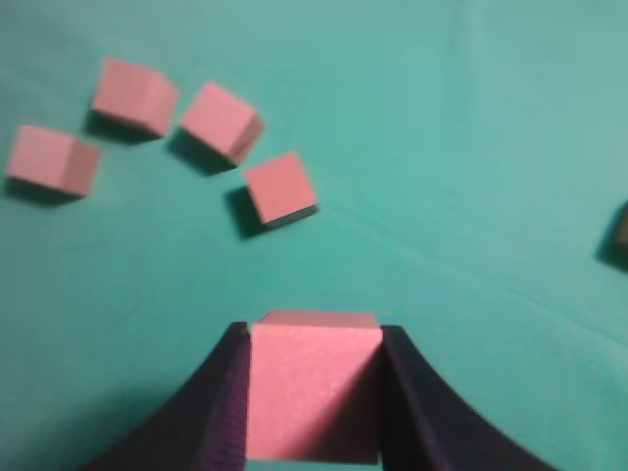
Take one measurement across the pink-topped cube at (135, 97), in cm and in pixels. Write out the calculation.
Real size ≈ 3.2 cm
Edge pixels: (127, 124), (146, 67)
Size in the image = √((146 − 127)² + (124 − 67)²) = 60 px
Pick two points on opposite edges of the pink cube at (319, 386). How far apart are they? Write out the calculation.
Real size ≈ 2.9 cm
Edge pixels: (249, 383), (378, 389)
Size in the image = √((378 − 249)² + (389 − 383)²) = 129 px
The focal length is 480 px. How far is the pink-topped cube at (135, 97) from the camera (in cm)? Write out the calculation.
Distance = focal length × real size / size in the image = 480 × 3.2 / 60 = 25.6 cm
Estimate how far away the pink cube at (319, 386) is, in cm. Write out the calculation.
Distance = focal length × real size / size in the image = 480 × 2.9 / 129 = 10.8 cm
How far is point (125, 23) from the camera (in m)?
0.296
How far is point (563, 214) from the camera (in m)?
0.267
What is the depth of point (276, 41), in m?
0.289
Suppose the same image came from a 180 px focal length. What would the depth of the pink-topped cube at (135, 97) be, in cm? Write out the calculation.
Distance = focal length × real size / size in the image = 180 × 3.2 / 60 = 9.6 cm
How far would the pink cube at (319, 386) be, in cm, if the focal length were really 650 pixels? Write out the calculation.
Distance = focal length × real size / size in the image = 650 × 2.9 / 129 = 14.6 cm
